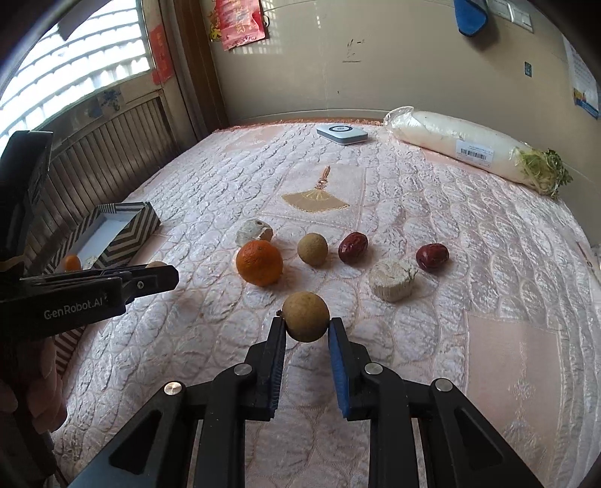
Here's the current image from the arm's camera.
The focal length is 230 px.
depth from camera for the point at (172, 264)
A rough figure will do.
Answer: roughly 21 centimetres
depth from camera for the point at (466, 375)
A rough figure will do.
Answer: roughly 10 centimetres
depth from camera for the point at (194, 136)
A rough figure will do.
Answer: roughly 64 centimetres
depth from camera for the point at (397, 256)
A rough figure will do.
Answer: roughly 17 centimetres
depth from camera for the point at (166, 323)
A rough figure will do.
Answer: roughly 16 centimetres
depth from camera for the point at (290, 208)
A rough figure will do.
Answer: roughly 24 centimetres
